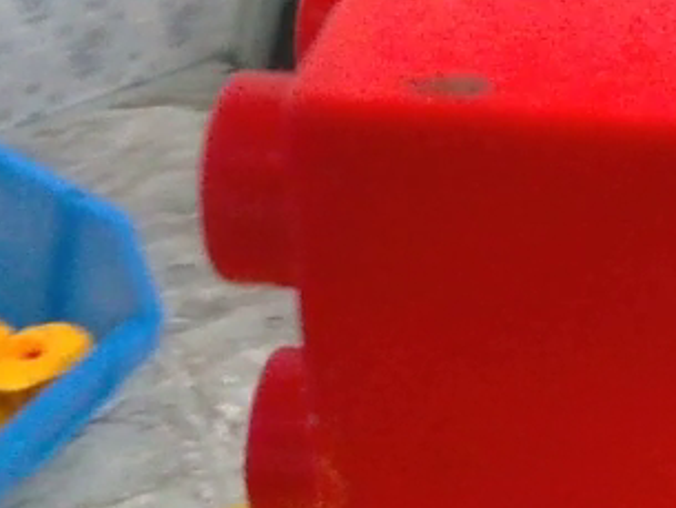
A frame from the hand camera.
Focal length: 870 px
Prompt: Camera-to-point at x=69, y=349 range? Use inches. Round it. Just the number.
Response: 21

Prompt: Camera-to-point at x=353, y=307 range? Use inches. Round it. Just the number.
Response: 2

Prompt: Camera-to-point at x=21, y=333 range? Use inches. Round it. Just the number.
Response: 21

